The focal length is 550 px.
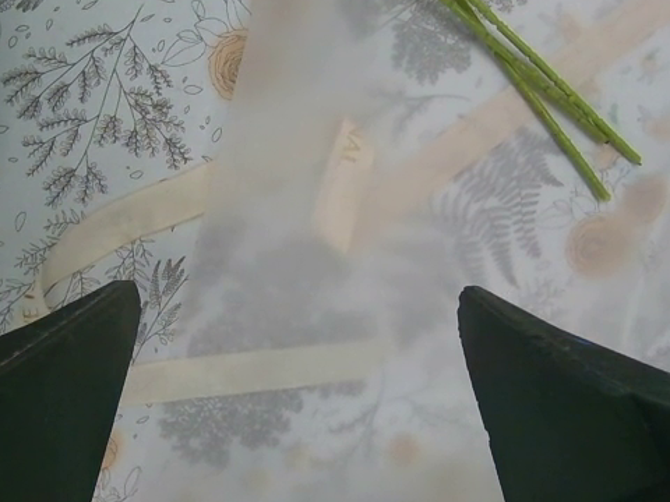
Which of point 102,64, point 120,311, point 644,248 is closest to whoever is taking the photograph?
point 120,311

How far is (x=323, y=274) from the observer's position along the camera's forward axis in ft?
1.053

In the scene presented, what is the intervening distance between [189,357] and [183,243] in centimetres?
6.8

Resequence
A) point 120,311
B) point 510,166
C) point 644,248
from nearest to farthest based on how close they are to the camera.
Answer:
point 120,311
point 510,166
point 644,248

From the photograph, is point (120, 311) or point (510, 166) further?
point (510, 166)

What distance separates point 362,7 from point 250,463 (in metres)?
0.275

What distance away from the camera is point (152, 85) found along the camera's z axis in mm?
290

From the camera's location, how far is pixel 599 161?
1.103ft

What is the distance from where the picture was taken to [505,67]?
0.317m

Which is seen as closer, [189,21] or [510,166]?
[189,21]

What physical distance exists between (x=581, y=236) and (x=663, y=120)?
0.085 meters

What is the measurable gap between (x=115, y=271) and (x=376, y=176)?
0.519ft

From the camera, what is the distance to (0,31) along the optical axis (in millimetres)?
273

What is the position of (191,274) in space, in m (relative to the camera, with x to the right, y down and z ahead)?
(-0.082, 0.013, 0.310)

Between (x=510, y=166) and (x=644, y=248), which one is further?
(x=644, y=248)

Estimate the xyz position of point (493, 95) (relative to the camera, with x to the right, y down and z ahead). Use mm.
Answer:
(92, -90, 319)

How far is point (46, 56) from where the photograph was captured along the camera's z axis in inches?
10.99

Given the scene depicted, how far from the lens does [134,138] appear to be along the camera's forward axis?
0.293 metres

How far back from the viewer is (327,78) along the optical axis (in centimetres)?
30.3

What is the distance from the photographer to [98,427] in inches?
4.76

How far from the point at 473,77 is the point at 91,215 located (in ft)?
0.757

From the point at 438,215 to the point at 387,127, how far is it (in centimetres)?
6.0

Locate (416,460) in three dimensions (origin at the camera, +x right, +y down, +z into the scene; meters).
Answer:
(0.051, 0.131, 0.351)
